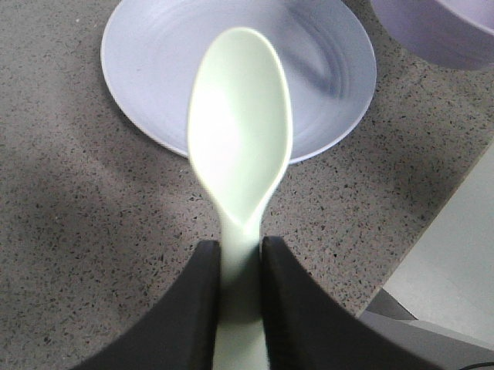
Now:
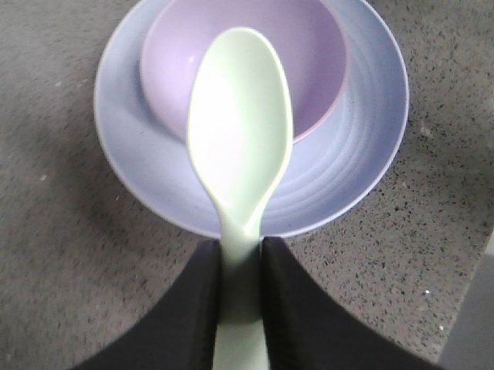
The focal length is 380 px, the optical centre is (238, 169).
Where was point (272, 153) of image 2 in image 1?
moved
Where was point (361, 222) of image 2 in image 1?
[312, 188]
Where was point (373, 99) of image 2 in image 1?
[345, 93]
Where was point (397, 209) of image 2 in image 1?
[346, 186]
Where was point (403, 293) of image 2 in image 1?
[335, 255]
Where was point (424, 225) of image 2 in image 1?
[368, 205]
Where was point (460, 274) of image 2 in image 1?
[391, 252]
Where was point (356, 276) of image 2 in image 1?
[296, 230]
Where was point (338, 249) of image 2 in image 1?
[285, 205]
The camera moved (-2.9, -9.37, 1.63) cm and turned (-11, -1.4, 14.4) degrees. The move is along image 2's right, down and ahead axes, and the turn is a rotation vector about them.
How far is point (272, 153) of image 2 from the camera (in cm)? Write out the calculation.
Same point in image 1: it moved, so can't triangulate
Estimated depth ≈ 12.6 cm
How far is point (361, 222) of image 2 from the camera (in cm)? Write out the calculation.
Same point in image 1: (312, 188)
Lens distortion: small
Without the rotation = (312, 188) rotated by (11, 1.4, -14.4) degrees = (316, 95)
Shift in y = 95 − 222 = -127 px
Pixels from centre = 95 − 169 = -74 px
Depth = (focal length × move down − pixels from centre × move ahead) / shift = (380 × (-9.37) − (-74) × 1.63) / (-127) = (-3560.6 − (-120.62)) / (-127) = -3439.98 / (-127) = 27.1 cm
